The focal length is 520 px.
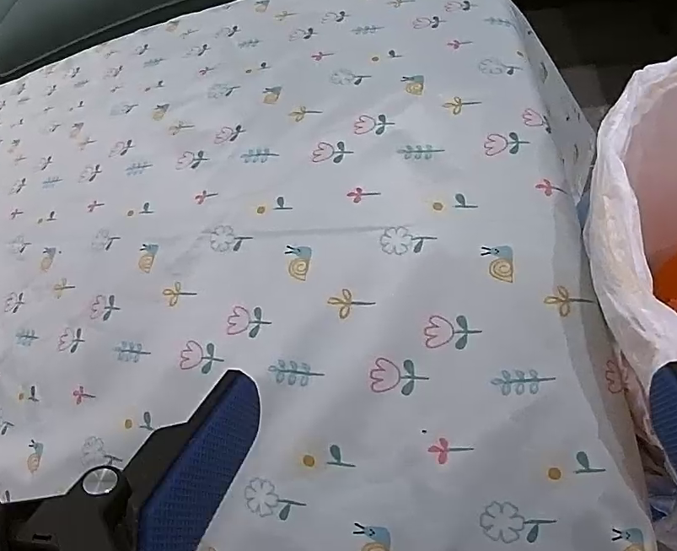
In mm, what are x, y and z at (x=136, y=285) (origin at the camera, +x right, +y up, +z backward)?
(-117, -8, -282)

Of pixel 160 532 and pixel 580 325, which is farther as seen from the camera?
pixel 580 325

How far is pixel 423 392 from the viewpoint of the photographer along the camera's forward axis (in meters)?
0.207

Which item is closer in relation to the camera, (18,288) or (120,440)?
(120,440)

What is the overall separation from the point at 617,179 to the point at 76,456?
291mm

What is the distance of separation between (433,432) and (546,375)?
5.0 centimetres

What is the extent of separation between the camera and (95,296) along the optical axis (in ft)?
0.942

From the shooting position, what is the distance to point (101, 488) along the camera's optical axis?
77 millimetres

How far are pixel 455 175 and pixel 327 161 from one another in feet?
0.243

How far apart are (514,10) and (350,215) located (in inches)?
9.70

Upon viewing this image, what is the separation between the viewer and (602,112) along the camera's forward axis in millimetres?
790

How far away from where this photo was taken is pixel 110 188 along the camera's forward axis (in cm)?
33.5

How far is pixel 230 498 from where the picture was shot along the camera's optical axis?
207 millimetres

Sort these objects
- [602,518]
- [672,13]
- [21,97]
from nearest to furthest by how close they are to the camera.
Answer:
[602,518] < [21,97] < [672,13]

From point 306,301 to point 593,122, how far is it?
0.750 meters

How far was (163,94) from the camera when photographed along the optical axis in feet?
1.238

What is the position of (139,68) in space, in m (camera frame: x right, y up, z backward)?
(-0.185, 0.174, -0.413)

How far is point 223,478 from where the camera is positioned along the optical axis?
4.03 inches

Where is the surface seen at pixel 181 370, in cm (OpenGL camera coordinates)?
(-7.8, -4.7, -24.5)

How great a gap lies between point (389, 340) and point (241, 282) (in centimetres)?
8.4

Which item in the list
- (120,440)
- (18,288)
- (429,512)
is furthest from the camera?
(18,288)

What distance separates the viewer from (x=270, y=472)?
0.208 meters

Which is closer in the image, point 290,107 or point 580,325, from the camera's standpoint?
point 580,325
